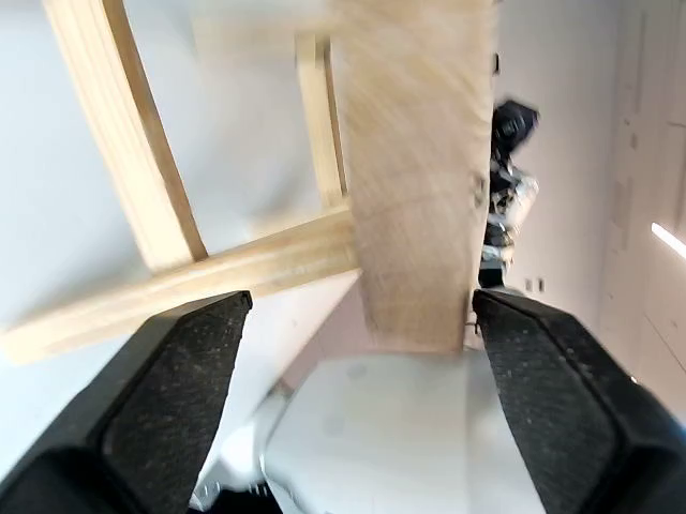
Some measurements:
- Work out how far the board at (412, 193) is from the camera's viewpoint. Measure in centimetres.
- Maybe 8.3 cm.
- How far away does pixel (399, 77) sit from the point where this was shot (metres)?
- Around 0.075 m.
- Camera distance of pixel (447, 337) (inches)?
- The camera is 3.8 in from pixel (447, 337).
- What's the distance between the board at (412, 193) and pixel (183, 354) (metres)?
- It comes to 0.065 m.
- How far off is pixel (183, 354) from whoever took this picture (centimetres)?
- About 6.7 cm from the camera.
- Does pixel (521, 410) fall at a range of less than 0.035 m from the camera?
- No
